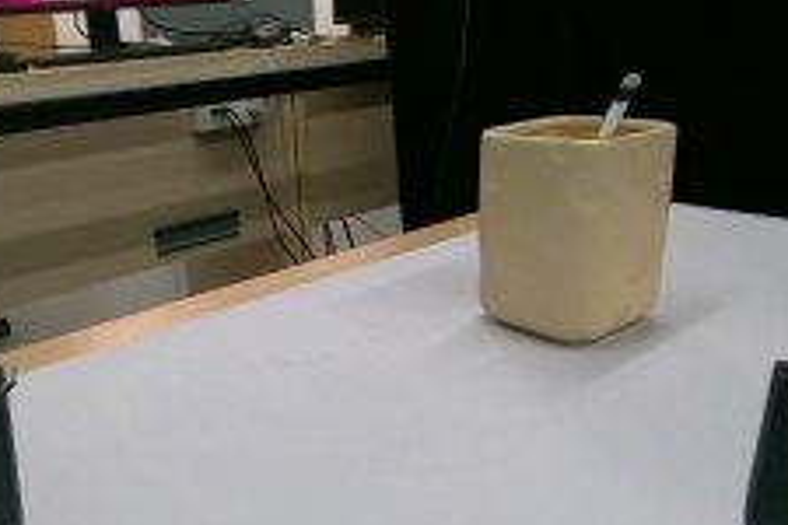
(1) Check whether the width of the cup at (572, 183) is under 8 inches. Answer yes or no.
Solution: yes
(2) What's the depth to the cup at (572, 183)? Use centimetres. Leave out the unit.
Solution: 37.3
